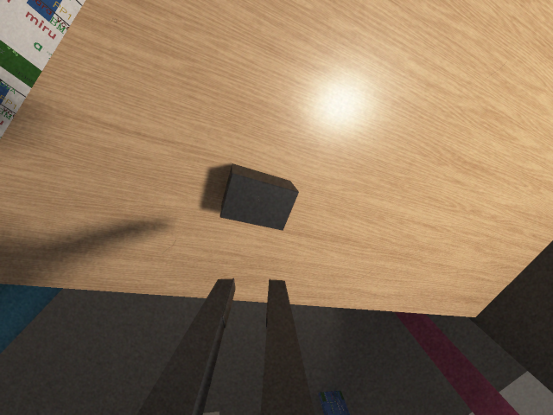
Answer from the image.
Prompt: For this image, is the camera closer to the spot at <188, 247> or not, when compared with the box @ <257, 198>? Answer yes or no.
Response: no

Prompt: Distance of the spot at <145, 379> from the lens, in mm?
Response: Approximately 1280 millimeters.

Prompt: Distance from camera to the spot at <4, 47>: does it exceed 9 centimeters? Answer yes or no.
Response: yes

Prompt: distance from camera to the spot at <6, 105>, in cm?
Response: The camera is 15.0 centimeters from the spot at <6, 105>.

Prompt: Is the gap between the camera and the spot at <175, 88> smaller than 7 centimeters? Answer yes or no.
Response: no

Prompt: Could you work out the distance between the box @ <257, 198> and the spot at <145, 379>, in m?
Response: approx 1.763 meters

